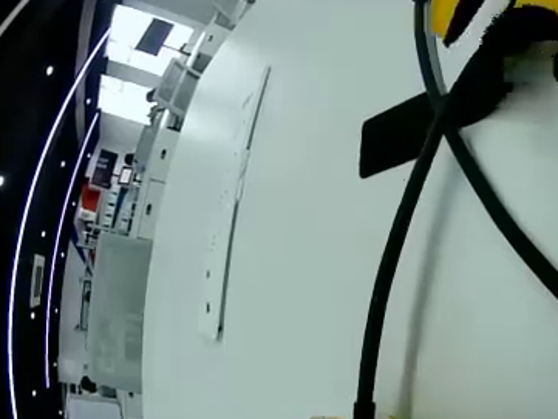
Of the spot at (411, 238) and the spot at (289, 150), which one is farther from the camera? Tell me briefly.
=> I think the spot at (289, 150).
Can you tell me whether the spot at (376, 126) or the spot at (517, 116) is closer to the camera? Tell me briefly.
=> Going with the spot at (517, 116).
What distance is the spot at (458, 161) from the camera at (cm)? Tell me briefly.
=> Roughly 10.5 centimeters.
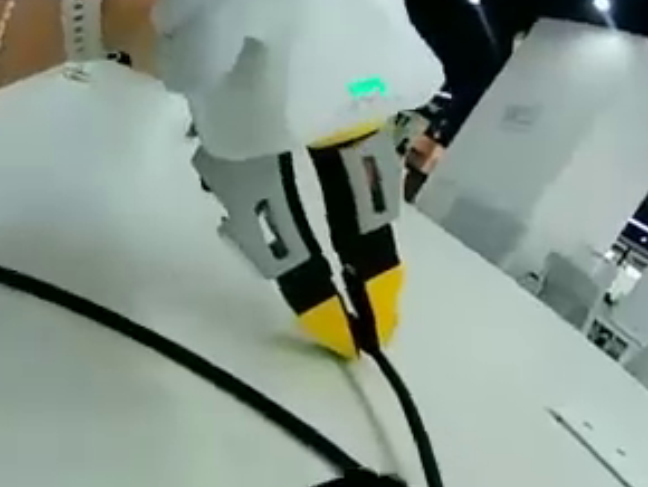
Of the spot at (450, 360) and the spot at (358, 217), which one is farther from the camera? Tell me briefly.
=> I think the spot at (450, 360).
Can you tell me whether the spot at (631, 25) or the spot at (363, 146) is closer to the camera? Tell me briefly.
=> Going with the spot at (363, 146).
What distance is the spot at (372, 224) from the camera at (cm)? Tell me briefly.
=> Roughly 20.8 centimeters.
